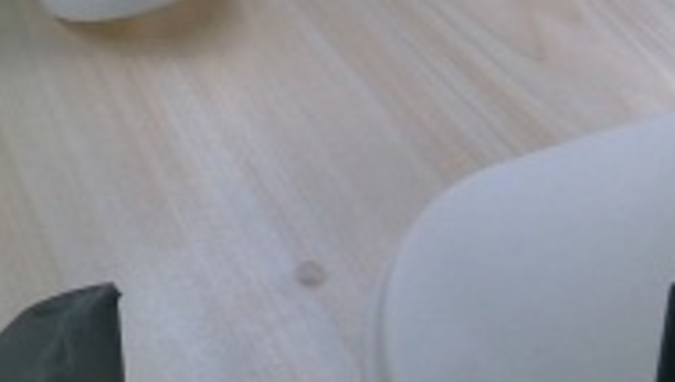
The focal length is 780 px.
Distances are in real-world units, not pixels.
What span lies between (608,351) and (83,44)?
139 millimetres

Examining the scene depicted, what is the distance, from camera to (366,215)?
16.3 cm

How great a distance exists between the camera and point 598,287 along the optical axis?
0.142 meters

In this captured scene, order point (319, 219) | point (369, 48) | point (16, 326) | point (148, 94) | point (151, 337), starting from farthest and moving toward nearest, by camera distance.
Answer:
point (369, 48)
point (148, 94)
point (319, 219)
point (151, 337)
point (16, 326)

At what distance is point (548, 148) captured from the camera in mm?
184

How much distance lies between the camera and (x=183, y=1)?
0.682 feet

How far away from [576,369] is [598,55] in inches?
4.25

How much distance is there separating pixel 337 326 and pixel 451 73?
0.272ft

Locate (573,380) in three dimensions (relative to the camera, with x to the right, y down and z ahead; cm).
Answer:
(4.0, 3.2, 12.8)

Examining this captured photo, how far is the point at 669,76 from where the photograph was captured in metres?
0.207

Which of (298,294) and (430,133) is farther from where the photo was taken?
(430,133)

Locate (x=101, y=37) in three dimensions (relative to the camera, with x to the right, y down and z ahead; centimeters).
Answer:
(-5.8, -3.7, 19.4)

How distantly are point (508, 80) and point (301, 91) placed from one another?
0.053 m

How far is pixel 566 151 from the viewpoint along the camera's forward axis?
167 mm

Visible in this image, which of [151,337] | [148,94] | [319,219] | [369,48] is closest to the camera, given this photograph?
[151,337]

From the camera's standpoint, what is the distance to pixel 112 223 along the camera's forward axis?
154 mm

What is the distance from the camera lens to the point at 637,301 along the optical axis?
0.460 ft

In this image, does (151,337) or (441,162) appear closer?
(151,337)

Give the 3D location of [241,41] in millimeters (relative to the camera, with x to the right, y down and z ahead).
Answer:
(-24, -37, 199)

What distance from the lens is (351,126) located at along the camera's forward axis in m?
0.182

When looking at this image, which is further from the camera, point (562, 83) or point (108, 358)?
point (562, 83)

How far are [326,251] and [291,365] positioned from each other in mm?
28

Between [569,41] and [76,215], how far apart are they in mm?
136
